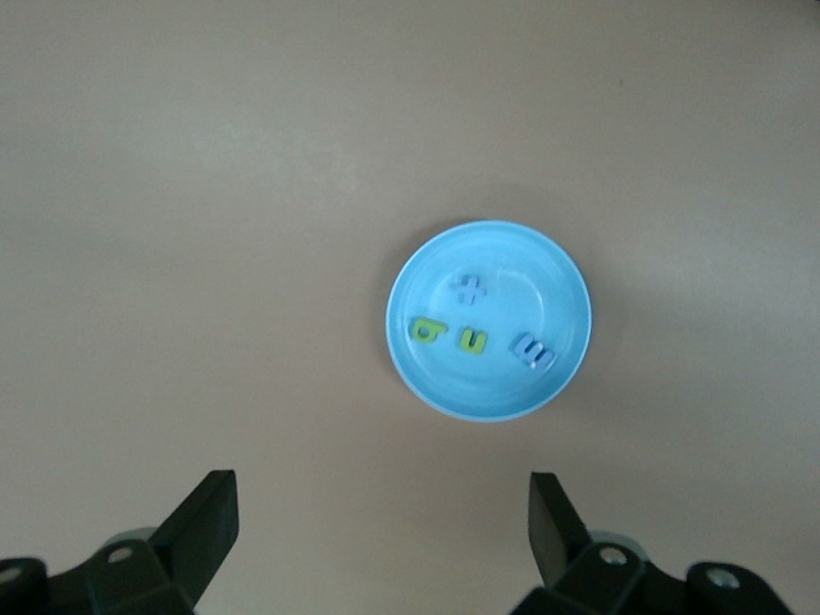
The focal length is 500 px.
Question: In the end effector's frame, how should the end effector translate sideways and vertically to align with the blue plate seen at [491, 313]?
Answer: 3.5 inches right / 1.3 inches up

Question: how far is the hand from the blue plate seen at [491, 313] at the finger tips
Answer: approx. 14.1 inches

